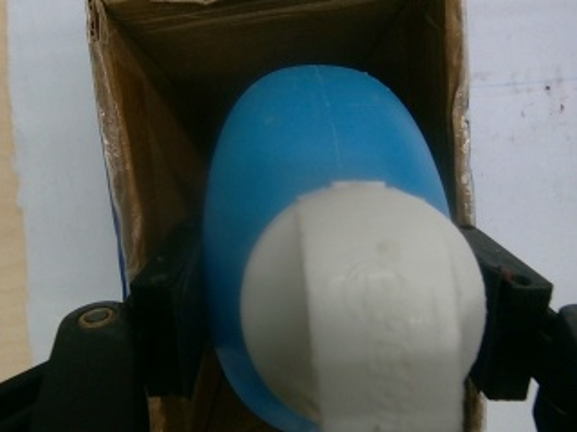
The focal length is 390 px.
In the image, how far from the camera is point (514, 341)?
0.075 metres

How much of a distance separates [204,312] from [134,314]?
0.056ft

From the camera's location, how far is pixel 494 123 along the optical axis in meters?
0.273

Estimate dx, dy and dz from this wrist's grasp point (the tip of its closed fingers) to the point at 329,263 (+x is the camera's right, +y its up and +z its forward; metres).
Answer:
(-0.002, 0.001, -0.058)

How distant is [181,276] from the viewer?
0.240 feet

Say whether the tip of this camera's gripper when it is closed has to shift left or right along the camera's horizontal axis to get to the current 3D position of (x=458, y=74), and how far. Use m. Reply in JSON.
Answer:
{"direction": "right", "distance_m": 0.039}

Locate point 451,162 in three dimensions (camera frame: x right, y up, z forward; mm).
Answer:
(46, 15, 110)

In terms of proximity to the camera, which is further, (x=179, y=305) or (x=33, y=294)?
(x=33, y=294)

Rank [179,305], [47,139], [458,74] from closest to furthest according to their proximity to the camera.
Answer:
1. [179,305]
2. [458,74]
3. [47,139]

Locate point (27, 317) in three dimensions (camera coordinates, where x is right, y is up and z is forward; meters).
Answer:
(-0.186, -0.073, 0.275)

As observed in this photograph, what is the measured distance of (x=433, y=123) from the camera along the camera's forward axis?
0.392 ft

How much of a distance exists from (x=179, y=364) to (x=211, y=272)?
0.74 inches

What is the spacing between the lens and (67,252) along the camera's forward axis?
0.898ft

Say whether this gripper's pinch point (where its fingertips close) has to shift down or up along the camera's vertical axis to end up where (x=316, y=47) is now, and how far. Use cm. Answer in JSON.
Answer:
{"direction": "up", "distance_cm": 7.2}

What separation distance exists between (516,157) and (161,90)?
0.244 metres

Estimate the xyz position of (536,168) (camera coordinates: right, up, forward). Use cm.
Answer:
(17.4, 3.4, 27.6)

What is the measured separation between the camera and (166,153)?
145 millimetres

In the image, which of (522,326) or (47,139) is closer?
(522,326)

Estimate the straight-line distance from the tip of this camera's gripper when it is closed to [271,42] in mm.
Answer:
76

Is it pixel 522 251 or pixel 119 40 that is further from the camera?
pixel 522 251

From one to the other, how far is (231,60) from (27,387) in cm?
12.5

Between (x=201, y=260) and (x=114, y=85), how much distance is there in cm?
5.9

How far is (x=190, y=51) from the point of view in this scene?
0.136 metres

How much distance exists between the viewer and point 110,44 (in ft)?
0.345

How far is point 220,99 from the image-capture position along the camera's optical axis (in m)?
0.192

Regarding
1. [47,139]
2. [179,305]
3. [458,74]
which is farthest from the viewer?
[47,139]

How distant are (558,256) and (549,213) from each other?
32mm
